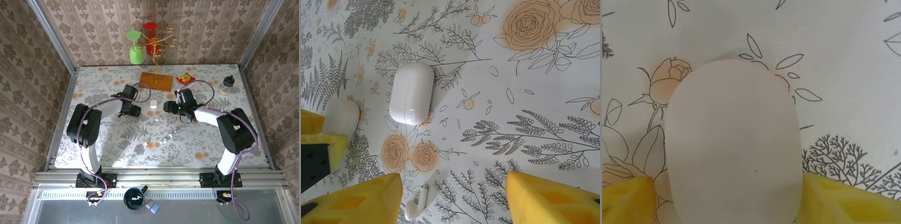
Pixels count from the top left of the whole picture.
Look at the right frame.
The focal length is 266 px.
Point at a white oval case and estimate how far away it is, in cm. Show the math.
Pixel: (730, 138)
Endpoints: (666, 161), (801, 149)
Apparent span = √((801 - 666)² + (161 - 149)²) = 136 px
Real span ≈ 4.0 cm
Depth = focal length × real span / apparent span = 266 × 4.0 / 136 = 7.8 cm
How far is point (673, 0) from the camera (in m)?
0.099
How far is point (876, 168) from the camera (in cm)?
10.2
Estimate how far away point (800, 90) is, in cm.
10.1
